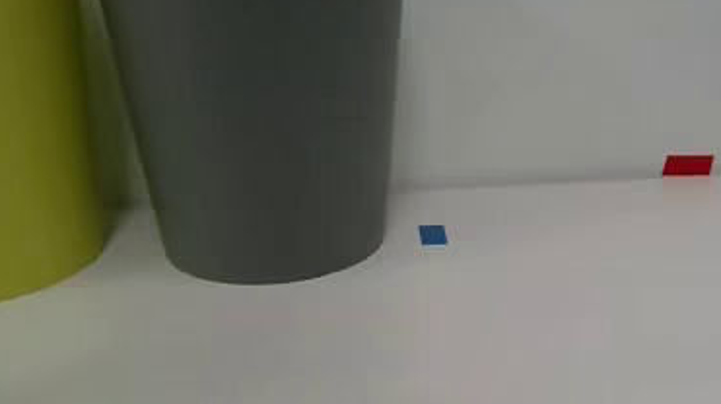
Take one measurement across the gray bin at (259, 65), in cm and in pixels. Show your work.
Actual size ≈ 16.5 cm
Opposite edges: (123, 82), (395, 82)
Apparent size = 395 - 123 = 272 px
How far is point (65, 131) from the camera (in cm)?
48.2
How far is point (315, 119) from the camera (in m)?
0.449
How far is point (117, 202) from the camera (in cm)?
62.8
